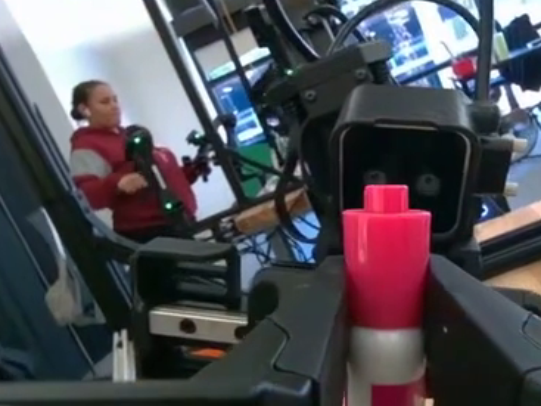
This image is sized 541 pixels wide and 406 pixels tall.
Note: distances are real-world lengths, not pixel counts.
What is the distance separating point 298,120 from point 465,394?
172mm

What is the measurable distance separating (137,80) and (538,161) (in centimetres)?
322.6

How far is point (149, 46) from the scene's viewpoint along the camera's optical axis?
410.1cm

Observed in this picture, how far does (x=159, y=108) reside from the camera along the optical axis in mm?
4163

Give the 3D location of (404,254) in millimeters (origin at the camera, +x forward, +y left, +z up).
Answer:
(91, -26, -10)

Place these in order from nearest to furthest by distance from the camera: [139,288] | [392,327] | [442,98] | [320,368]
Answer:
[320,368] < [392,327] < [442,98] < [139,288]

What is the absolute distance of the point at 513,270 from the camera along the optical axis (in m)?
0.555

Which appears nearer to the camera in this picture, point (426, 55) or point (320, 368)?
point (320, 368)

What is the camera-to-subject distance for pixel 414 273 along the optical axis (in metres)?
0.092

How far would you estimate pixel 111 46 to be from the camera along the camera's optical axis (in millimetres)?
4118

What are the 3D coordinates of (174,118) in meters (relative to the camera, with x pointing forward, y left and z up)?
(4.196, 0.779, 0.706)

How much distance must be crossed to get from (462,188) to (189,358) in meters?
0.117

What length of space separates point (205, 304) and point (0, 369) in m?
0.710

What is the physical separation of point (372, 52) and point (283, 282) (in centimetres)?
12.7

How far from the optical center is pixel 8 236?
10.008 feet

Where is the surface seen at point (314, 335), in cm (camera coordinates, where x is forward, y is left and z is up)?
(6.8, -0.6, -1.9)

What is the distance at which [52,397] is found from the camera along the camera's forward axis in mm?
37

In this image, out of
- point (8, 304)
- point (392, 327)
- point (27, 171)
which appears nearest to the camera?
point (392, 327)

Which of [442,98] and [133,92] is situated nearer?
[442,98]

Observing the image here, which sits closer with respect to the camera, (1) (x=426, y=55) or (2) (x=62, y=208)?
(2) (x=62, y=208)

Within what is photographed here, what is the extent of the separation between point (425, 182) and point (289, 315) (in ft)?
0.332

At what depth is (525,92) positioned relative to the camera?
3.619m

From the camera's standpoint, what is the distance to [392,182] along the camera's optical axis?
6.39 inches
